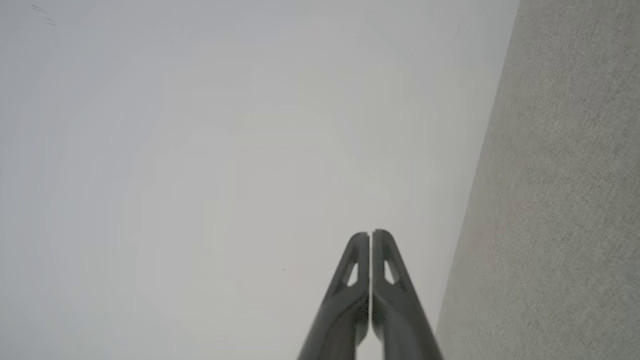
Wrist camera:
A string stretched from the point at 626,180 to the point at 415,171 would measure 431 millimeters.
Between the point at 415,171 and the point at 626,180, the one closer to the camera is the point at 626,180.
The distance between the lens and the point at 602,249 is 164 millimeters.
